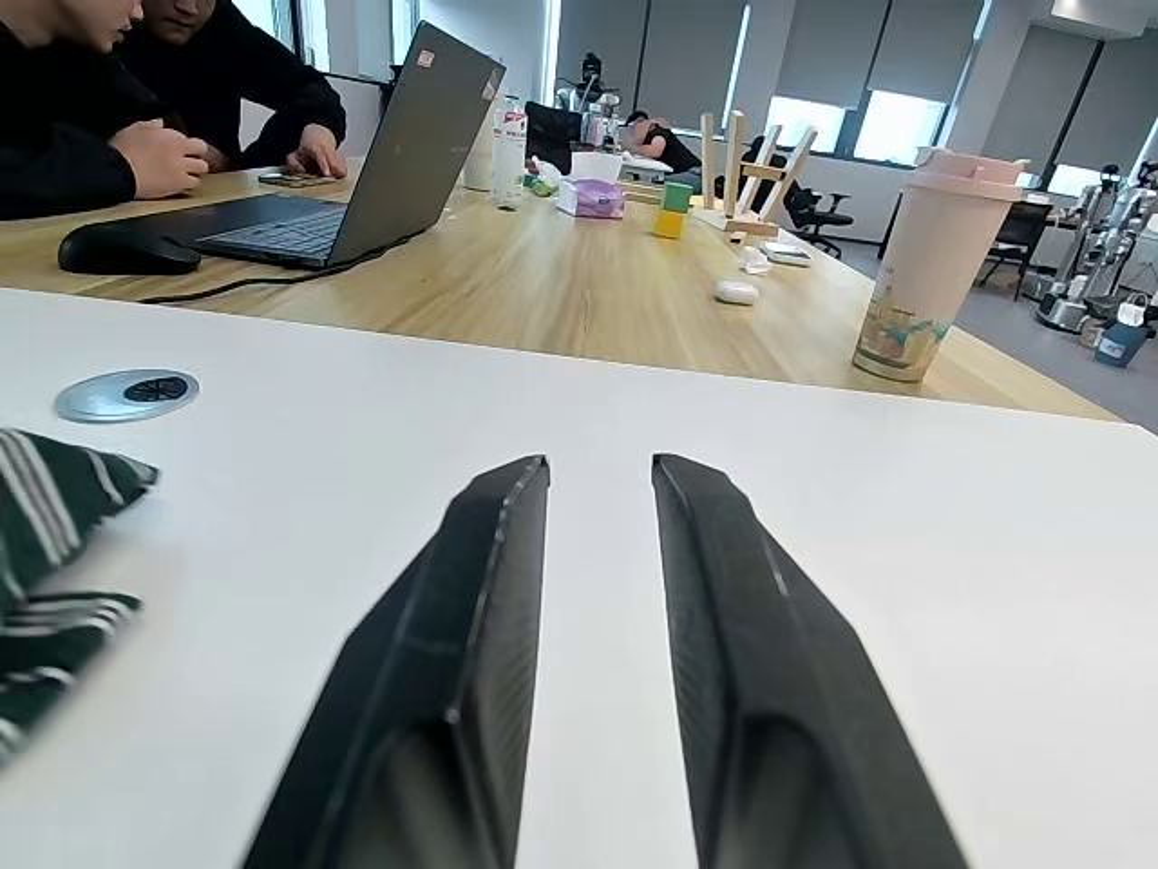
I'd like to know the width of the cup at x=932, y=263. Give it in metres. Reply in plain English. The width of the cup at x=932, y=263 is 0.071m.
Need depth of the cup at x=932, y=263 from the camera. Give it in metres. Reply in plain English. In this image, the depth of the cup at x=932, y=263 is roughly 0.426m.
